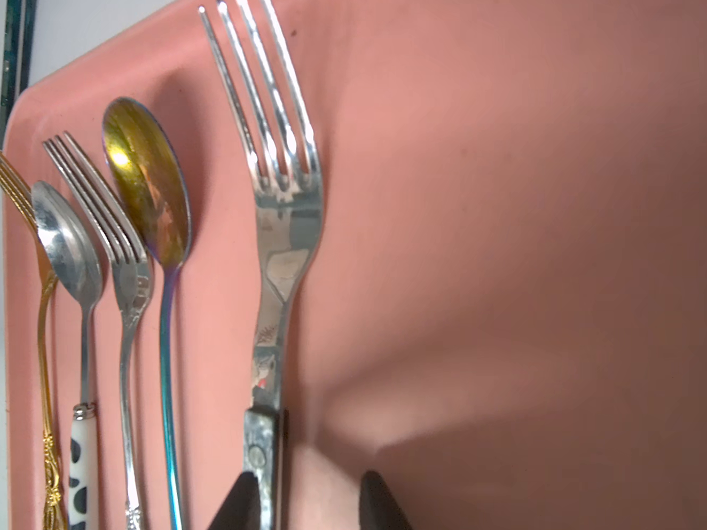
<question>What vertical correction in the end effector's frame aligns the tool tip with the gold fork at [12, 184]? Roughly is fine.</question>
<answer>2 in up.</answer>
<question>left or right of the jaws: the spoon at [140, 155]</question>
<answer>Left.</answer>
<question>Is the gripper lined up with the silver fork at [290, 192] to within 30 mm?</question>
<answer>No.</answer>
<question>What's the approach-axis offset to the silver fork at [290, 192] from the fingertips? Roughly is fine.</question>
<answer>2 in.</answer>
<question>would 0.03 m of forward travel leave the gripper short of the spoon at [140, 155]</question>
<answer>Yes.</answer>
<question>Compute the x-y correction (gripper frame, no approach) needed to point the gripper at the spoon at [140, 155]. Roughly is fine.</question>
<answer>2 in left and 3 in up.</answer>
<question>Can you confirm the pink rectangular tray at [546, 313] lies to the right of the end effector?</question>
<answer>Yes.</answer>
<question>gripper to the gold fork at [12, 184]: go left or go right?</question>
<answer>Left.</answer>
